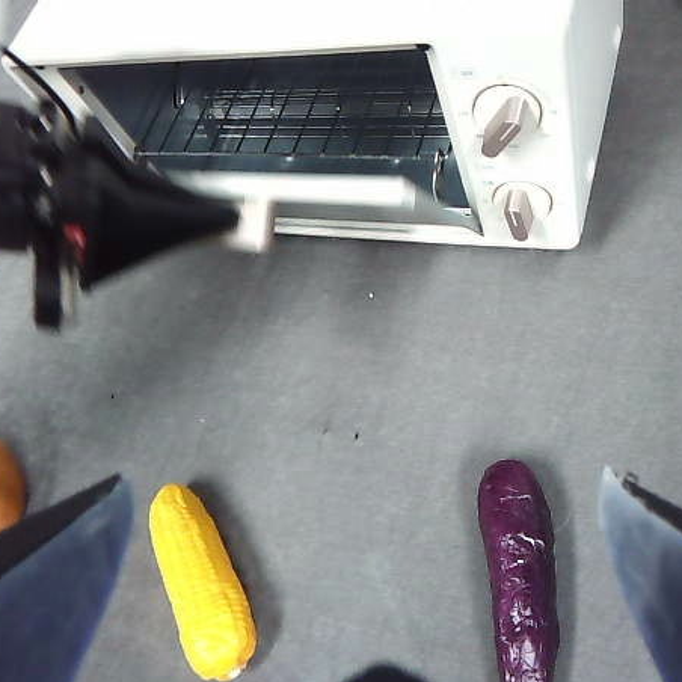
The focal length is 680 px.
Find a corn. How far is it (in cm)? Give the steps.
Location: (201, 583)
Endpoints: (175, 485), (230, 679)
Apparent size = √((230 − 175)² + (679 − 485)²) = 202 px
Real size ≈ 12.9 cm
Depth = focal length × real size ÷ apparent size = 680 × 12.9 ÷ 202 = 43.4 cm
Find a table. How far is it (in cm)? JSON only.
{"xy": [379, 379], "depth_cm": 48.7}
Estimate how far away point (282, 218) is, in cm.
53.1
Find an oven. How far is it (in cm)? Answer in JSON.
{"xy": [546, 89], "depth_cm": 34.0}
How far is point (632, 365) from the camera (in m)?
0.439
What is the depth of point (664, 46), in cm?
54.6
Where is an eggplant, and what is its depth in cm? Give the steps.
Location: (521, 592)
Endpoints: (492, 595), (556, 587)
Apparent size = √((556 − 492)² + (595 − 587)²) = 64 px
Real size ≈ 3.6 cm
Depth = focal length × real size ÷ apparent size = 680 × 3.6 ÷ 64 = 38.2 cm
